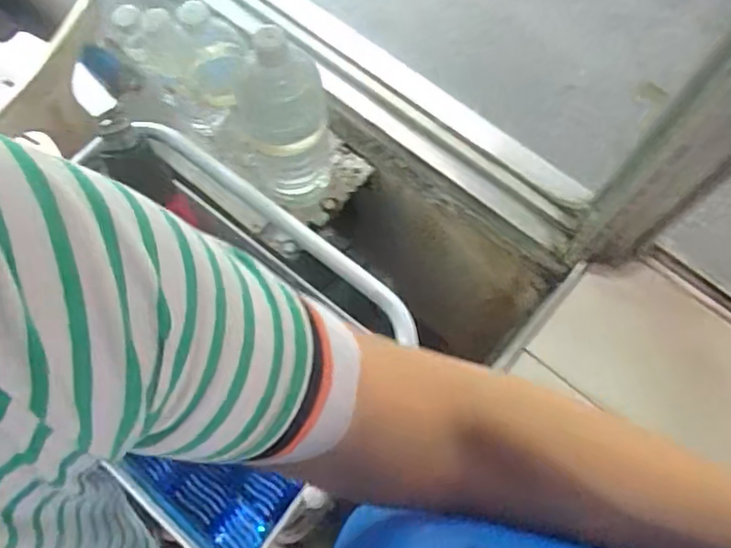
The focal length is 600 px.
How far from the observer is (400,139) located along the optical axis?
31.35 inches

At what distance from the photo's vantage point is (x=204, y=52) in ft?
2.113

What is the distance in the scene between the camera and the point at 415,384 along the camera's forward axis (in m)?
0.283

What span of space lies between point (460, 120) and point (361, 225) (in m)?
0.220

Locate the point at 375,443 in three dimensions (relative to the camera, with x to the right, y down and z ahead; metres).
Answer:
(0.004, 0.080, 0.286)

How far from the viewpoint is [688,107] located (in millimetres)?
450

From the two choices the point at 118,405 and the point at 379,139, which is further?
the point at 379,139

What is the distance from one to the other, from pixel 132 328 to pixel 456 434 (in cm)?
17.3

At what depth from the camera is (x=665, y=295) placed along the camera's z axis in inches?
25.15

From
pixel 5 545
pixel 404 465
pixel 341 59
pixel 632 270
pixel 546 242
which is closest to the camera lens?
pixel 5 545

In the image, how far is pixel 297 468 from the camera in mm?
289

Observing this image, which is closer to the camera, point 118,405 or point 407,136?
point 118,405

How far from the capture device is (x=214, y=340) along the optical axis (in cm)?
19.6

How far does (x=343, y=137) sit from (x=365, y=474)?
1.972 feet

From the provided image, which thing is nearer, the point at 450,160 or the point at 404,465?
the point at 404,465

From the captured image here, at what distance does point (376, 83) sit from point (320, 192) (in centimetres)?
16.3

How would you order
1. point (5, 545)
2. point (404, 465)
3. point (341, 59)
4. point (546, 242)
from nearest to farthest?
point (5, 545) → point (404, 465) → point (546, 242) → point (341, 59)

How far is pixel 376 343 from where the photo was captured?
273 millimetres

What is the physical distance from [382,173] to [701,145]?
17.70 inches

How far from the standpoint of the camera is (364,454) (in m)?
0.288

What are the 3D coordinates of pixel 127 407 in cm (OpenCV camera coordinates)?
(-7.2, 4.0, 18.0)

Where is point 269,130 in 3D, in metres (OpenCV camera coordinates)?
(-0.099, -0.149, 0.615)

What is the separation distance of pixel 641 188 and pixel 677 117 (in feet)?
0.233
